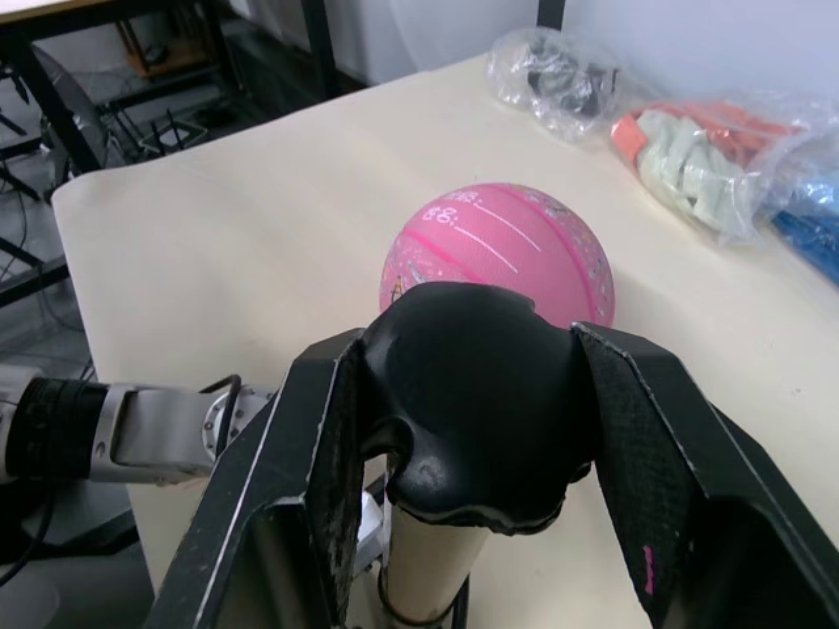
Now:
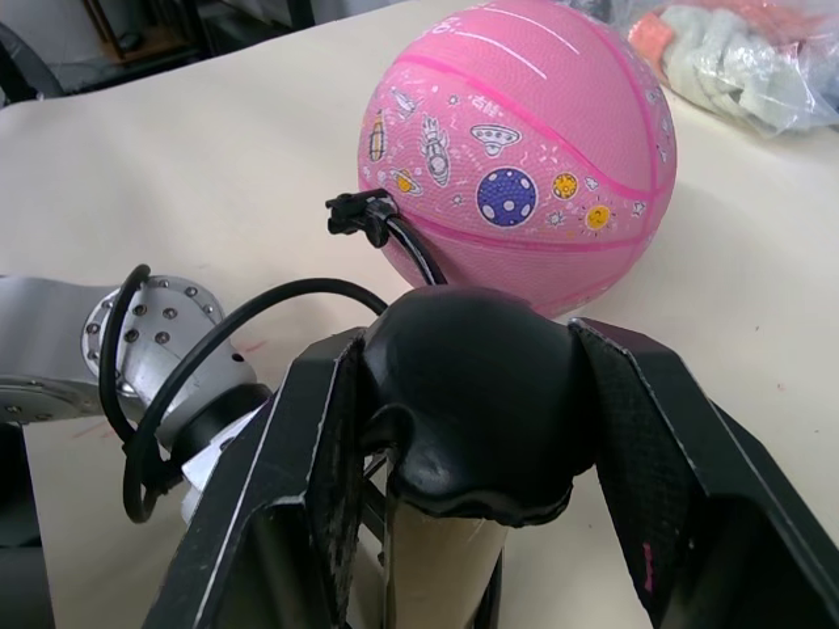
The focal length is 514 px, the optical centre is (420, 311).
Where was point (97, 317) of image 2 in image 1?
[210, 417]
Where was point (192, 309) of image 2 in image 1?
hidden
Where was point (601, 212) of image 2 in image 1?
hidden
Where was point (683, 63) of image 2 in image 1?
[652, 167]
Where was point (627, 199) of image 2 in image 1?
hidden
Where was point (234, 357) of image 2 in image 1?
hidden
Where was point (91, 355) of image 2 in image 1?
[208, 445]
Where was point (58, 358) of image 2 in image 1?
[187, 447]
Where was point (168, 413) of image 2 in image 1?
hidden
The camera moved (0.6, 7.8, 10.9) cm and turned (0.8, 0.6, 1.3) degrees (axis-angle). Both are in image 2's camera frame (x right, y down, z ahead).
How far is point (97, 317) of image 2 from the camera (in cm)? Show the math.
Same point in image 1: (210, 417)
Lens distortion: small
With the camera's turn undone = (210, 417) rotated by (-0.8, -0.6, -1.3) degrees = (206, 430)
Parallax in y = 430 − 317 = 113 px
Pixels from centre = 430 − 311 = 119 px
Depth = (focal length × move down − pixels from centre × move ahead) ÷ parallax = (514 × 7.8 − 119 × 10.9) ÷ 113 = (4009.2 − 1297.1) ÷ 113 = 2712.1 ÷ 113 = 24.0 cm
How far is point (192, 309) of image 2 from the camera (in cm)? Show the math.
Same point in image 1: hidden, so can't triangulate
Depth ≈ 23.9 cm
